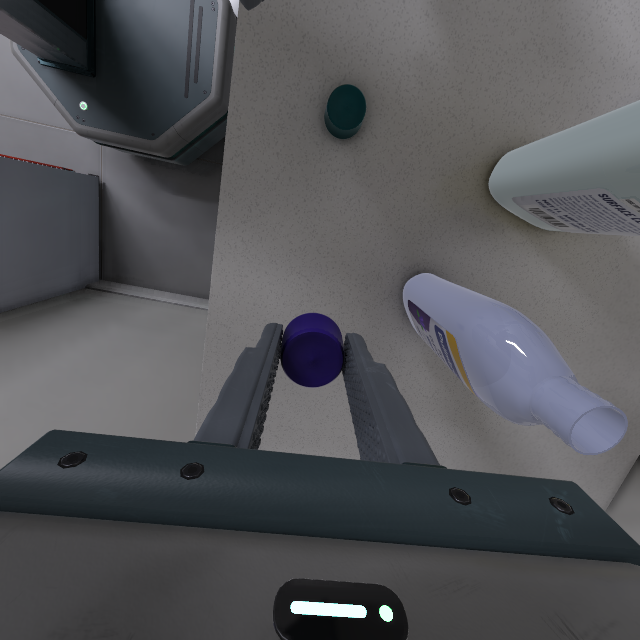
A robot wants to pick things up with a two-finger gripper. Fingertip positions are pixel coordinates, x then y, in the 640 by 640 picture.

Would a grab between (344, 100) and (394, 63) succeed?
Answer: No

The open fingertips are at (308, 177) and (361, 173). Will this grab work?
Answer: No

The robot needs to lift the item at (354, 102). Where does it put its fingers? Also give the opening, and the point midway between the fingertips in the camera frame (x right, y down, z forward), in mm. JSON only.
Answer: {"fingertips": [[315, 105], [371, 127]], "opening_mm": 57, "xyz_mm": [23, -197, 303]}

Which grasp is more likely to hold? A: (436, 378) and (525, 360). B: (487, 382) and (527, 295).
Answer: A

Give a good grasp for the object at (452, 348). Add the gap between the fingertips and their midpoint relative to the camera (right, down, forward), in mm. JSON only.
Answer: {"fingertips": [[443, 372], [482, 282]], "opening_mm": 90, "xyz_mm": [129, 8, 285]}

